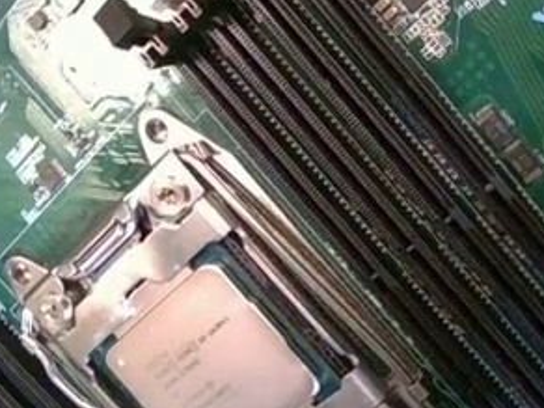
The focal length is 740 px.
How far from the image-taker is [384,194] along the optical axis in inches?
5.81

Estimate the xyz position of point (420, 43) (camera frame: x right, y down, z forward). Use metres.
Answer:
(0.029, -0.031, 0.141)

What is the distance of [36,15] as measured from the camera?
0.172 m

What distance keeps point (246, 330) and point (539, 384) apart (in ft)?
0.213

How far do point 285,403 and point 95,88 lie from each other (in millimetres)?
82

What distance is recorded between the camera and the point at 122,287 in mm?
177

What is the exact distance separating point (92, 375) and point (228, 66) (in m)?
0.086

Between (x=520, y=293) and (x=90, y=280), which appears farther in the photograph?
(x=90, y=280)

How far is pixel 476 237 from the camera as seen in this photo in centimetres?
14.3

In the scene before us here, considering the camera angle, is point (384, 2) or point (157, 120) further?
point (157, 120)

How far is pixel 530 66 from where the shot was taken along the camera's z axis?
0.440 feet

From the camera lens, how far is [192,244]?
165 millimetres

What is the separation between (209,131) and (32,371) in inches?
3.34

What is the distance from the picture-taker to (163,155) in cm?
16.7

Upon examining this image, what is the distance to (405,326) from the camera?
0.508ft

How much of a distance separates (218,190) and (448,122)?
53 mm

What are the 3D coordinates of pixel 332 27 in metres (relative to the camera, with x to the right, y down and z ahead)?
(0.012, -0.034, 0.145)

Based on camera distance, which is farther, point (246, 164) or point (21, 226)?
point (21, 226)

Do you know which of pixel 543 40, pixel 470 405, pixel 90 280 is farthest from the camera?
pixel 90 280

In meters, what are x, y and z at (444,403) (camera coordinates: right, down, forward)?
(0.039, 0.045, 0.160)

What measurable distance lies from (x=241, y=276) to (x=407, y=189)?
0.043 metres

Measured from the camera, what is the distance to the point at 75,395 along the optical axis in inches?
7.72

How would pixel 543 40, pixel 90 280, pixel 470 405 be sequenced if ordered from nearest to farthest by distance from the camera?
pixel 543 40 → pixel 470 405 → pixel 90 280
